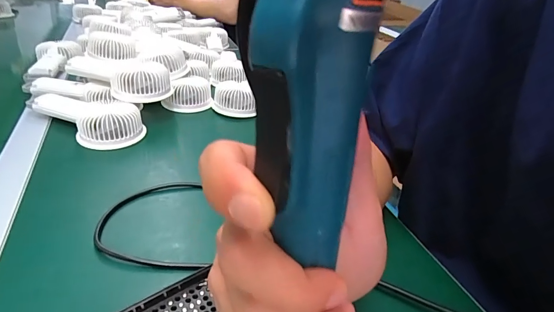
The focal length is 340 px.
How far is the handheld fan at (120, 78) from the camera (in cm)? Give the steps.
Edges: (65, 71), (169, 75)
True size ≈ 16.6 cm
Apparent size = √((169 − 65)² + (75 − 71)²) = 104 px
Distance from the camera = focal length × true size ÷ apparent size = 340 × 16.6 ÷ 104 = 54.3 cm
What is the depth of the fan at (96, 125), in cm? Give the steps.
Edges: (32, 109), (143, 123)
True size ≈ 16.4 cm
Apparent size = √((143 − 32)² + (123 − 109)²) = 112 px
Distance from the camera = focal length × true size ÷ apparent size = 340 × 16.4 ÷ 112 = 49.8 cm
